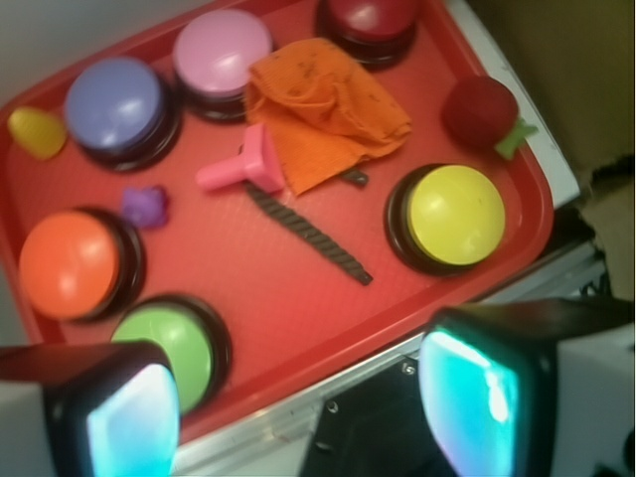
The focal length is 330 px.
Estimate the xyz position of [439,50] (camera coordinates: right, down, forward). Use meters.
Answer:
(0.125, -0.175, 0.286)

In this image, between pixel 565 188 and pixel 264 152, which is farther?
pixel 565 188

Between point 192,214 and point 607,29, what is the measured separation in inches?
13.86

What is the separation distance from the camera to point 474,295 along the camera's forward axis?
25.0cm

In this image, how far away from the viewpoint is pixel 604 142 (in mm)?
260

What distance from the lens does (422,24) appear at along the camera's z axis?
288 millimetres

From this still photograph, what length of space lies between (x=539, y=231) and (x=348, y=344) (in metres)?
0.181

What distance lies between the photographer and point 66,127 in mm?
257

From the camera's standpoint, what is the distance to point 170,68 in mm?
267

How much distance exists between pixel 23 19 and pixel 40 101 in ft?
0.244

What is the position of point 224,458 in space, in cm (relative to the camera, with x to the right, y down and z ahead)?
(-5.8, 15.9, 23.4)

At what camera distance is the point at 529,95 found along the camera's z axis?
299 millimetres

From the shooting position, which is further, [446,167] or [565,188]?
[565,188]

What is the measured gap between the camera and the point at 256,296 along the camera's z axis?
0.251 metres

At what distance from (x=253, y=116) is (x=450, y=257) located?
176 mm

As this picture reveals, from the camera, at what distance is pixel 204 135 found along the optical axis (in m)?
0.262

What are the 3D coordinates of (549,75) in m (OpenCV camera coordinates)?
(0.224, -0.153, 0.274)

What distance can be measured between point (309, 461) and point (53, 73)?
1.212 feet

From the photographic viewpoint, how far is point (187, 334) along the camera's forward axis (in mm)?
216

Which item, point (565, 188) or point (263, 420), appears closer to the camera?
point (263, 420)

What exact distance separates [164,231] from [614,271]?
0.385 meters
